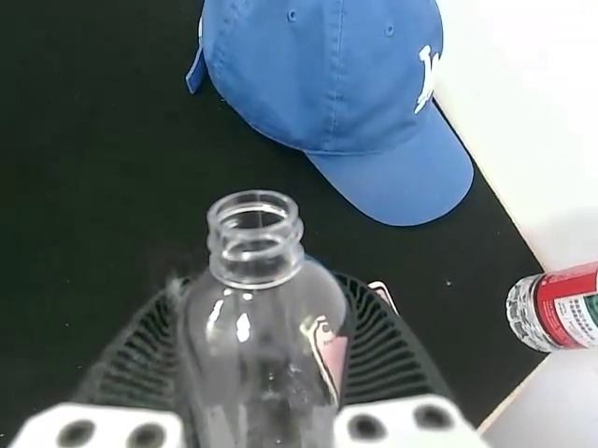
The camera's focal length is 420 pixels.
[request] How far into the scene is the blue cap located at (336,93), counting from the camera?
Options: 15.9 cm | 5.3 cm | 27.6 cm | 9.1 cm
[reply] 27.6 cm
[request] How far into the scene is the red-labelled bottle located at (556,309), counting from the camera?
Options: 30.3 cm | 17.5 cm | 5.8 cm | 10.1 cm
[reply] 30.3 cm
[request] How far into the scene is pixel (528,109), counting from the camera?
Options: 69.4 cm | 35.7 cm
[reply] 35.7 cm
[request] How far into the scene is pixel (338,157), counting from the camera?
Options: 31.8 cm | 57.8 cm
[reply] 31.8 cm
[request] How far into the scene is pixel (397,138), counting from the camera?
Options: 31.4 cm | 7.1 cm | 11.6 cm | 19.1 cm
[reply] 31.4 cm
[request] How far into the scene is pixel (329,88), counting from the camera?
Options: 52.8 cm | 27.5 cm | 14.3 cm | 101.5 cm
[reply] 27.5 cm
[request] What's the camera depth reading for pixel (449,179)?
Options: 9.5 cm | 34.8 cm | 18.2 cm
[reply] 34.8 cm
